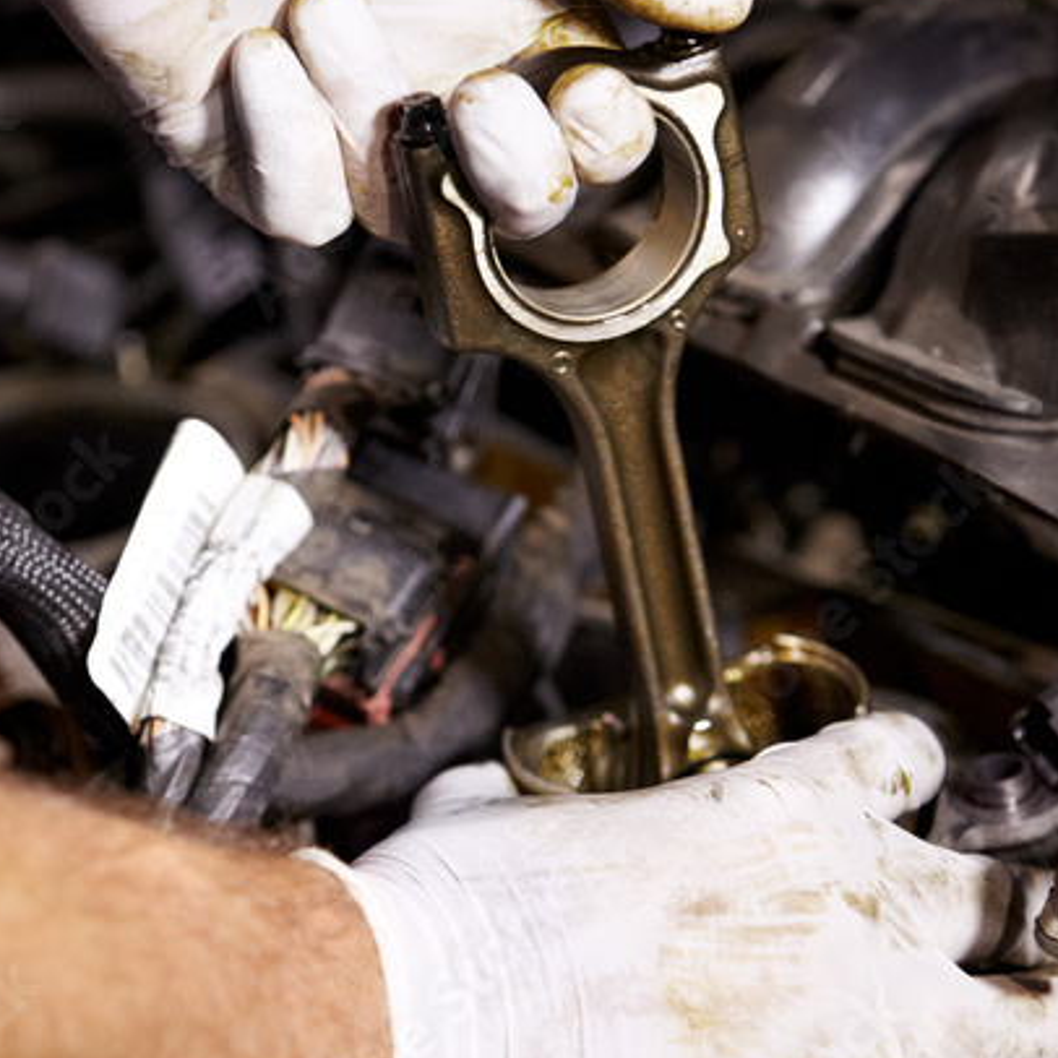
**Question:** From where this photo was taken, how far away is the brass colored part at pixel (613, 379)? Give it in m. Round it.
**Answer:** 0.54

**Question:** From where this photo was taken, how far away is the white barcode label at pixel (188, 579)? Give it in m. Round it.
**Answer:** 0.54

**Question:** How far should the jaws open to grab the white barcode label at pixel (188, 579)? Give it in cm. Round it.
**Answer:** 3

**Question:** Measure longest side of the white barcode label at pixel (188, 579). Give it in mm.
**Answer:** 62

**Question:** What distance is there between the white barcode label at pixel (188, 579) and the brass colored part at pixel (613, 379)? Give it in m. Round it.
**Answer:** 0.10

